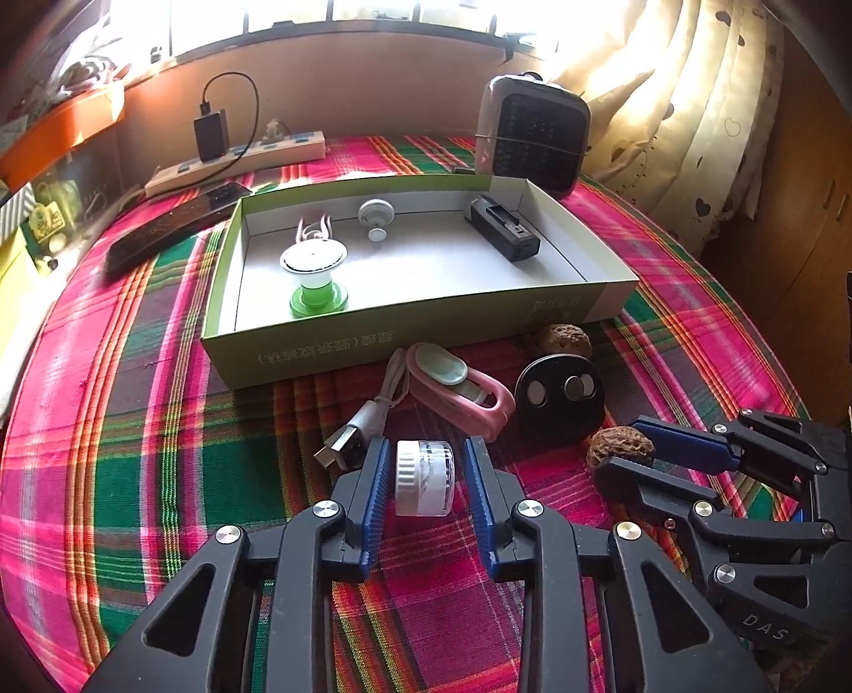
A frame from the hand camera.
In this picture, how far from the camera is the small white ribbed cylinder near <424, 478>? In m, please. 0.099 m
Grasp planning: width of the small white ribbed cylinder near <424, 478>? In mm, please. 19 mm
